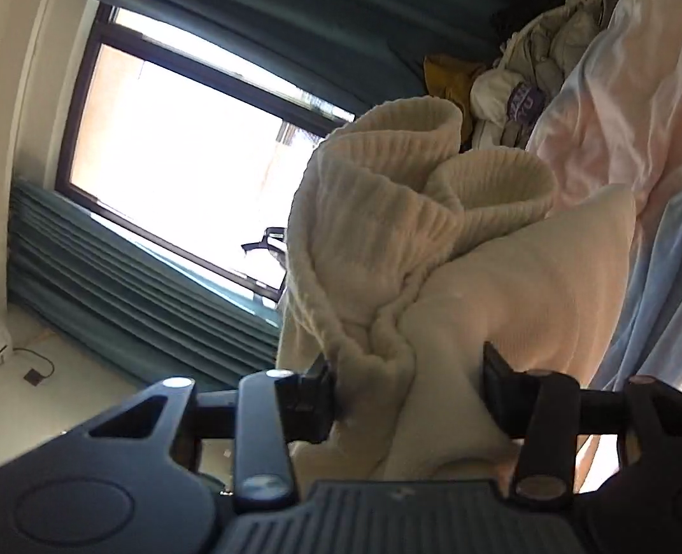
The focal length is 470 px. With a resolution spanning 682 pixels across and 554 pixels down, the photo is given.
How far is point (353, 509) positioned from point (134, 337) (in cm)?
251.4

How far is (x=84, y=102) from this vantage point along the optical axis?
2.00 m

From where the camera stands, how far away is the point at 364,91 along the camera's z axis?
5.015ft

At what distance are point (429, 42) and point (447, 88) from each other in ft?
1.17

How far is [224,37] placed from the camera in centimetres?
152.4

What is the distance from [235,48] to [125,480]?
1.73 meters

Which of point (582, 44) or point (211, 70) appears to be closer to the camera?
point (582, 44)

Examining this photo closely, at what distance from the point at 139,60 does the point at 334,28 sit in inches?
40.31

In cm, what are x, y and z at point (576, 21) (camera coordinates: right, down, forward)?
(56.6, -63.1, 94.1)

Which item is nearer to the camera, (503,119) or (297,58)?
(503,119)

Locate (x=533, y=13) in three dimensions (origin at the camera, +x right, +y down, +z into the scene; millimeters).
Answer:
(537, -759, 1134)

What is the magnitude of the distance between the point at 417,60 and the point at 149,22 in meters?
1.24

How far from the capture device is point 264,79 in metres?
1.83

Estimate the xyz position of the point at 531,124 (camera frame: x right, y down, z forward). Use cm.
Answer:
(46.5, -37.6, 106.4)

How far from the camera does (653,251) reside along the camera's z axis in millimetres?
350

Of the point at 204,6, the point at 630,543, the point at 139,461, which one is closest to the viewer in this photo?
the point at 630,543

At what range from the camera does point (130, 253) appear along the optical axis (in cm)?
205.5

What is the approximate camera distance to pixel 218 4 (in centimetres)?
149.6

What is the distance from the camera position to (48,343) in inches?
90.94

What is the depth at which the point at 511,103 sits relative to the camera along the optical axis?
3.498 feet

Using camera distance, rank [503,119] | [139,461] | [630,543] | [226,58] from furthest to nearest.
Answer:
[226,58] → [503,119] → [139,461] → [630,543]

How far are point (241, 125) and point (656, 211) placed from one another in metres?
1.85

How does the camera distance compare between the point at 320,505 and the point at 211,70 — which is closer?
the point at 320,505
